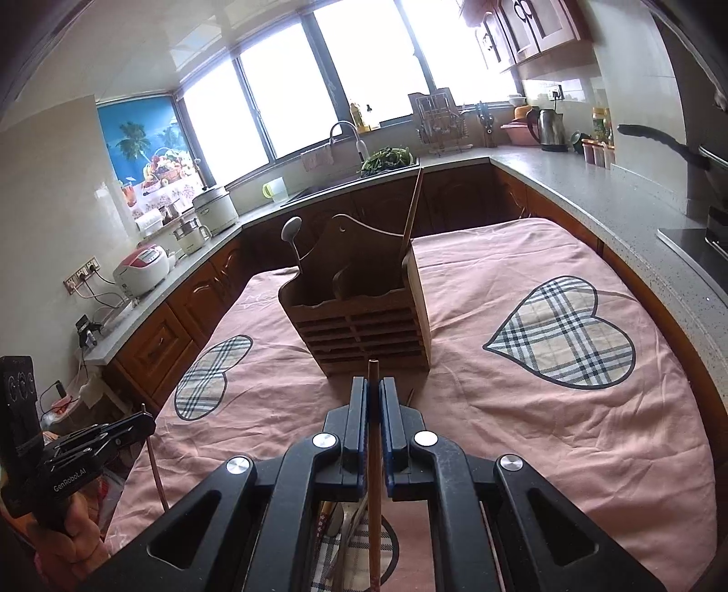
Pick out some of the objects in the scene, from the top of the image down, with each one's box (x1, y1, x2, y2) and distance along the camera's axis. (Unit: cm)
electric kettle: [526, 107, 568, 152], 93.5 cm
green leafy vegetable: [361, 147, 415, 177], 138.2 cm
white rice cooker: [193, 186, 238, 236], 149.9 cm
brown wooden utensil holder: [279, 214, 430, 376], 28.1 cm
silver ladle: [281, 216, 302, 269], 33.7 cm
white rice cooker: [113, 245, 174, 298], 99.1 cm

